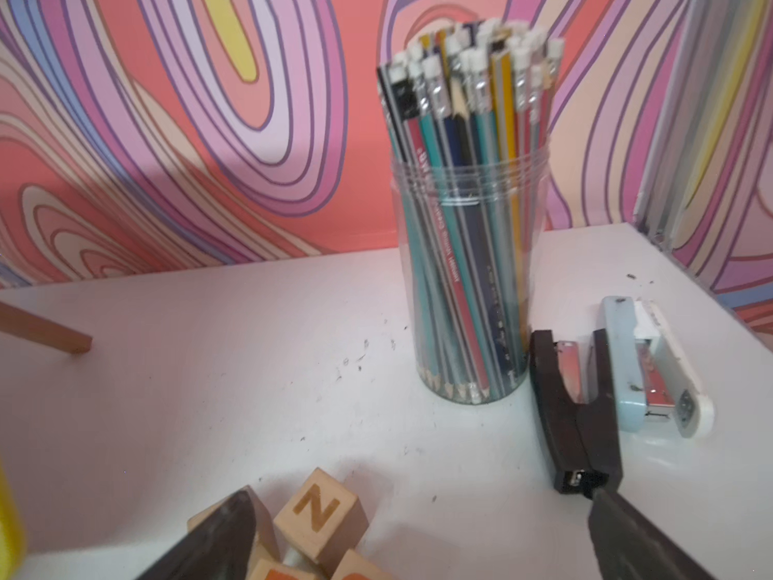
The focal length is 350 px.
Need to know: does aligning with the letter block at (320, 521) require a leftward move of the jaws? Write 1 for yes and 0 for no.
1

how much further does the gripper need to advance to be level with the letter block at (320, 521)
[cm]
~4.3 cm

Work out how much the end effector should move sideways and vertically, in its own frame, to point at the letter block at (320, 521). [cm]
left: 5.2 cm and down: 7.0 cm

